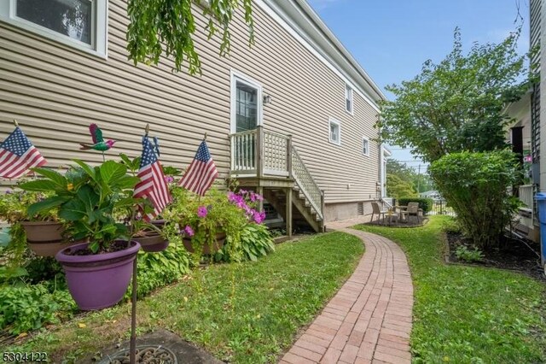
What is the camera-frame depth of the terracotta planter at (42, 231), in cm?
181.0
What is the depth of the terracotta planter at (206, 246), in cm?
216.2
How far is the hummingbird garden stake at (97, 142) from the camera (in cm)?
164.1
